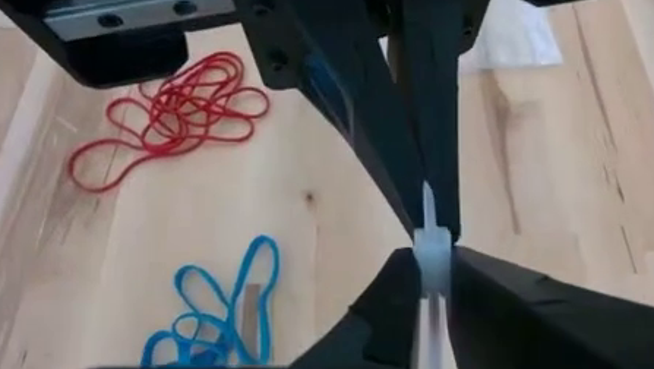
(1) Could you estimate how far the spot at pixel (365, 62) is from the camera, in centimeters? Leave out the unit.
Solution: 11.2
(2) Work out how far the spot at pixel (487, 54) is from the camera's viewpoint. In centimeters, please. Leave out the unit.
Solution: 37.2
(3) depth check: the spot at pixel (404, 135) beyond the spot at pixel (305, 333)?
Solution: no
